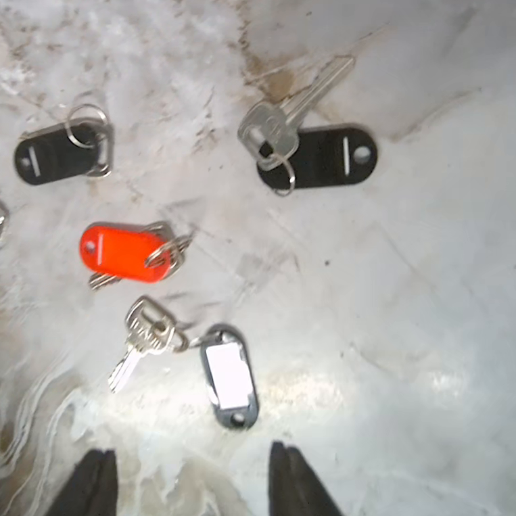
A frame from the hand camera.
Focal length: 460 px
Distance of the bare table at 468,300 from the lens?
Answer:
18.3 centimetres
If I'm looking through this camera, how far away is the red tag at 124,249?
Answer:
22.0 centimetres
Would the red tag at 124,249 go between two walls 3.8 centimetres apart? (yes/no)
Answer:
Yes
What distance separates the red tag at 124,249 from the bare table at 468,300?
Answer:
15.0 centimetres
